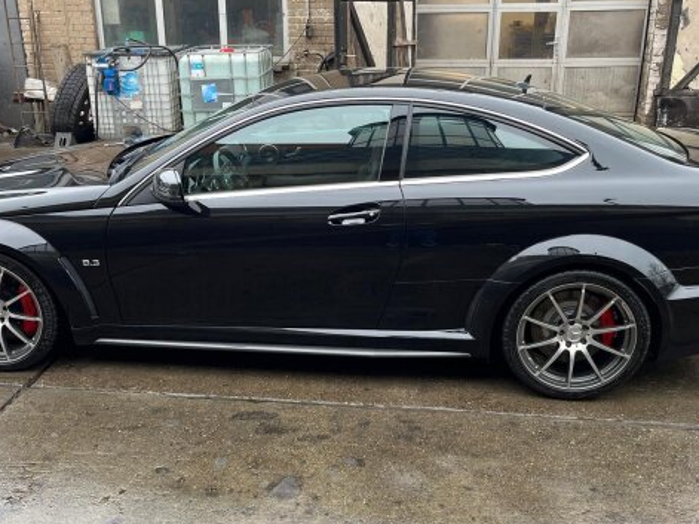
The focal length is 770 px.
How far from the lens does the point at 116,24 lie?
9.98 metres

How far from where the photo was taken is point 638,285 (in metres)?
3.42

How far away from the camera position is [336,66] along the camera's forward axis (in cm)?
869

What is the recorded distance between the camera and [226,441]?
328cm

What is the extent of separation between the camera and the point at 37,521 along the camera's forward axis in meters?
2.79

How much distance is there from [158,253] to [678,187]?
2368 mm

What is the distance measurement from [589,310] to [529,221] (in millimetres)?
524

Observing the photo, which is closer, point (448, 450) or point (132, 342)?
point (448, 450)

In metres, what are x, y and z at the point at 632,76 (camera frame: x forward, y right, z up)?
(10.11, 3.71, 2.43)

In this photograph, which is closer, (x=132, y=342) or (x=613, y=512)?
(x=613, y=512)

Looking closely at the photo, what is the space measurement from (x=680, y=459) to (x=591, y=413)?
454 mm

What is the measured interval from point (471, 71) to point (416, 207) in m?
7.48

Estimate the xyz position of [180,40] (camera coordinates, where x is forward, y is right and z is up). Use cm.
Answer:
(996, -220, 287)

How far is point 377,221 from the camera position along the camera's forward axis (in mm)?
3455

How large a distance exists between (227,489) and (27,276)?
156cm

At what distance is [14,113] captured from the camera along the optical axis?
10.4 meters

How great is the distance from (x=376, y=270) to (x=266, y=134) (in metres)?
0.83

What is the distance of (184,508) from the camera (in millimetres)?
2854

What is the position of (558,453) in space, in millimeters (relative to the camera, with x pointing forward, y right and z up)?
(3207, 874, -800)

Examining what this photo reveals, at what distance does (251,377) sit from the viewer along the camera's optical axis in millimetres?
3838

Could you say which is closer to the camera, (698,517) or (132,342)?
(698,517)
